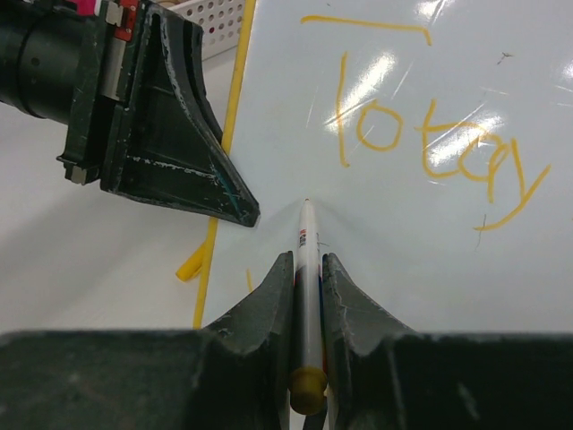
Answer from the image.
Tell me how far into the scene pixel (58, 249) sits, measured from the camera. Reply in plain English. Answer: Pixel (58, 249) has a depth from the camera of 340 mm.
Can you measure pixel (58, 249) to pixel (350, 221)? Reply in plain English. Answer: In the real scene, pixel (58, 249) and pixel (350, 221) are separated by 258 mm, point to point.
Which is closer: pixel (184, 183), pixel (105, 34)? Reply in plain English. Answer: Checking pixel (184, 183) against pixel (105, 34), the one with less depth is pixel (105, 34).
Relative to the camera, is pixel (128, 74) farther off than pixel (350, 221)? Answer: No
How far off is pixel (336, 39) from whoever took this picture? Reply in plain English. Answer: Pixel (336, 39) lies at roughly 206 mm from the camera.
